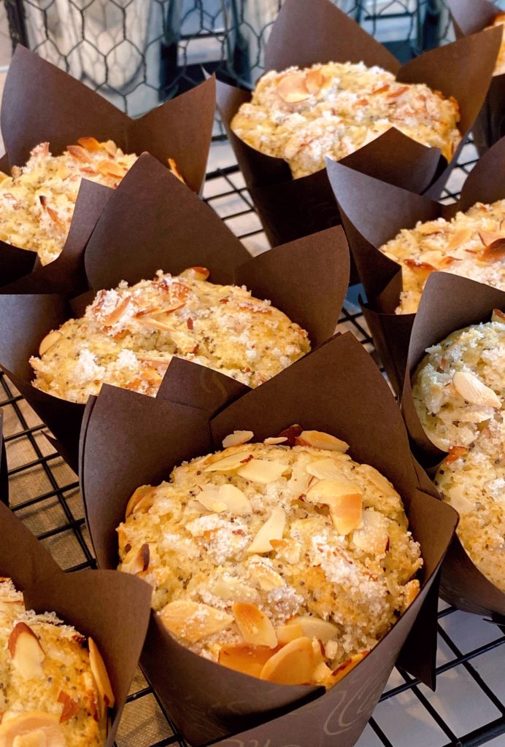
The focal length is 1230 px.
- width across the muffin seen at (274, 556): 75 mm
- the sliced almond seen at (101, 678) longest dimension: 17 mm
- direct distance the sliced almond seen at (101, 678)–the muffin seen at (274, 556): 52 mm
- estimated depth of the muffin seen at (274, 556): 306 mm
